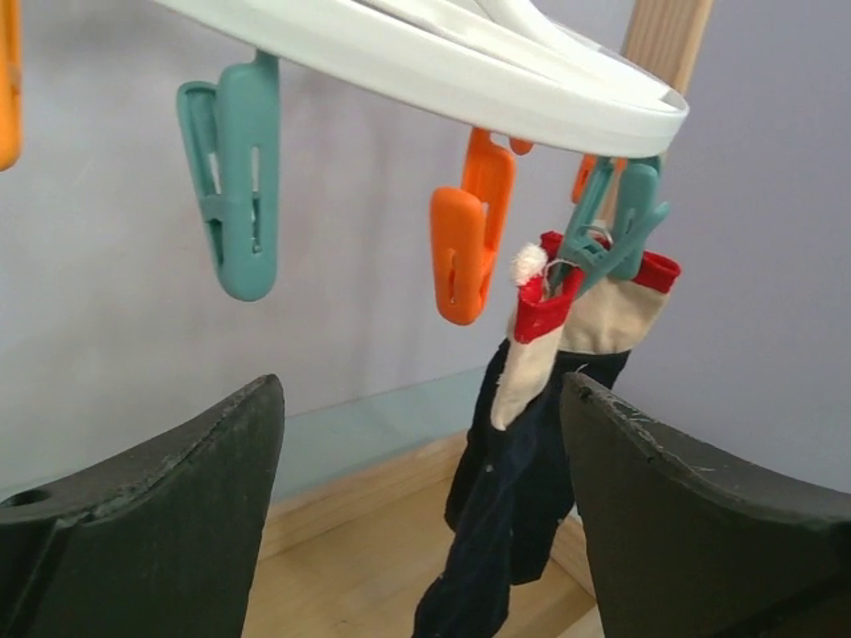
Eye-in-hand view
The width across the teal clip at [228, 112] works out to 2.3 cm.
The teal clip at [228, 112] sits 13.5 cm from the camera.
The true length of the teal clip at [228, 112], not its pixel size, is 5.7 cm.
